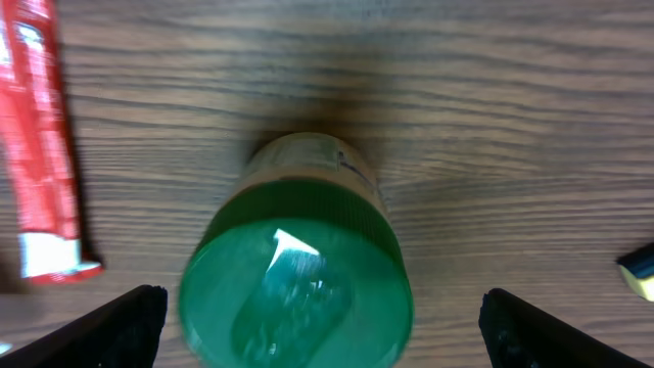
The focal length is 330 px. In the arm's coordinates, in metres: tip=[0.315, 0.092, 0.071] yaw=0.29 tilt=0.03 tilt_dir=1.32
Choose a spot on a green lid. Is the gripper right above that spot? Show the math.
Green lid: pixel (296, 301)
Spot straight below the gripper: (323, 304)
Gap right in the image ≈ -0.007 m
Gap up in the image ≈ 0.007 m
Image right, in the arm's axes = (cos(yaw), sin(yaw)) = (cos(0.29), sin(0.29)) = (0.958, 0.286)
Image up, in the arm's axes = (-sin(yaw), cos(yaw)) = (-0.286, 0.958)
Move = gap right × image right + gap up × image up = -0.007 × (0.958, 0.286) + 0.007 × (-0.286, 0.958) = (-0.009, 0.005) m
Target = tip + move = (0.315, 0.092) + (-0.009, 0.005) = (0.306, 0.097) m
Length of the move = √((-0.009)² + 0.005²) = 0.010 m
Lined up (within 0.02 m)? 0.010 < 0.02, so yes
